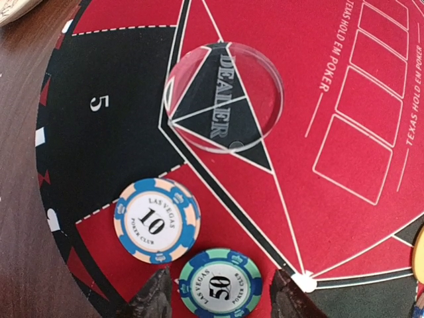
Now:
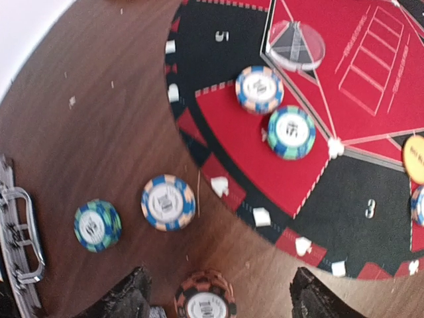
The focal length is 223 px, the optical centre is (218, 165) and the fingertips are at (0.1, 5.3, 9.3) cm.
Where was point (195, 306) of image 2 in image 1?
out of view
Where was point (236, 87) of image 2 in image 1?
[115, 224]
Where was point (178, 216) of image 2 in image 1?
out of view
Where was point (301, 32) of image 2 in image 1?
[235, 63]
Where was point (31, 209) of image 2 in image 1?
out of view
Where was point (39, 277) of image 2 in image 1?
out of view
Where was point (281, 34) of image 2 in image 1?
[191, 85]
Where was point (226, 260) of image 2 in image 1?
out of view
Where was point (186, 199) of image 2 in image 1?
out of view
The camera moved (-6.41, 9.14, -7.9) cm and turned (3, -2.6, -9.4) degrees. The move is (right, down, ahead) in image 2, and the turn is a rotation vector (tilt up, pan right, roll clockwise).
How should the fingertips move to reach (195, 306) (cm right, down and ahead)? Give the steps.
Match in image 1: out of view, so can't triangulate
Depth: about 12.9 cm
Right of the camera: about -1.5 cm
Down from the camera: about 9.5 cm
Offset = (right, down, depth) - fingertips = (-1.5, 9.5, 12.9) - (0.1, 5.3, 9.3) = (-1.6, 4.2, 3.6) cm
Would closing now pinch that exact spot? no
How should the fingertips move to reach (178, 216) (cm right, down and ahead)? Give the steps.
Match in image 1: out of view, so can't triangulate
Depth: about 16.1 cm
Right of the camera = (x - centre x) * depth / focal length = (178 - 218) * 16.1 / 223 = -2.9 cm
Down from the camera = (y - centre y) * depth / focal length = (216 - 165) * 16.1 / 223 = 3.7 cm
Offset = (right, down, depth) - fingertips = (-2.9, 3.7, 16.1) - (0.1, 5.3, 9.3) = (-3.0, -1.6, 6.8) cm
Would closing now pinch that exact spot? no
